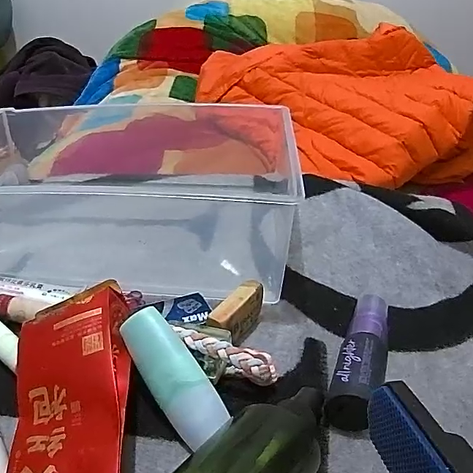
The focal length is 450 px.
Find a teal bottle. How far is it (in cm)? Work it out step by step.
Position in the image: (178, 376)
Edge pixels: (150, 392), (197, 361)
Apparent span = sqrt((197 - 150)^2 + (392 - 361)^2) = 56 px
Physical span: about 2.5 cm
Depth = focal length * physical span / apparent span = 450 * 2.5 / 56 = 20.1 cm
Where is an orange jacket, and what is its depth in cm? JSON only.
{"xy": [362, 104], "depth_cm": 54.5}
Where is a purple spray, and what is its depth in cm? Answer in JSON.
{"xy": [362, 360], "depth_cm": 19.4}
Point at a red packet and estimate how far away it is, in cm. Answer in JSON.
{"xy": [66, 425], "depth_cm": 17.6}
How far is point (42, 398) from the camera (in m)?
0.19
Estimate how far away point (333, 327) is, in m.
0.24
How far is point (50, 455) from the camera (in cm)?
16.4
